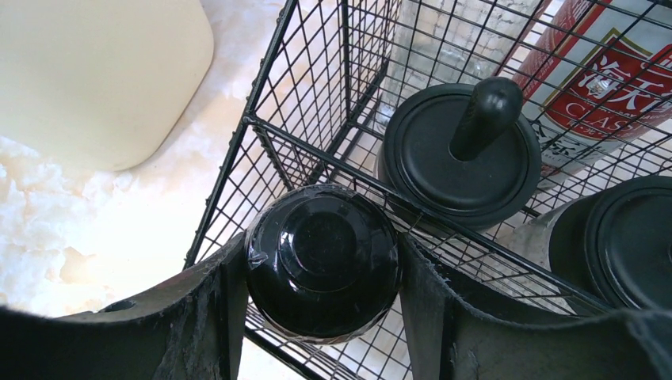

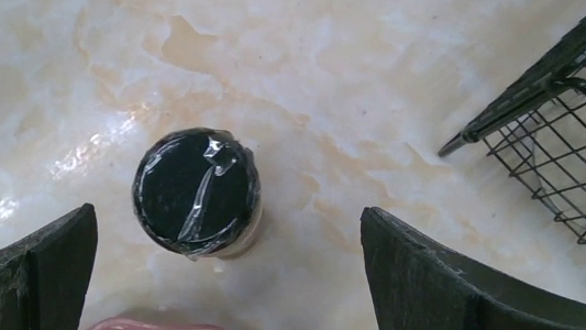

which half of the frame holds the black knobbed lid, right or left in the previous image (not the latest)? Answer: right
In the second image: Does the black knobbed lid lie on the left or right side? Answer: left
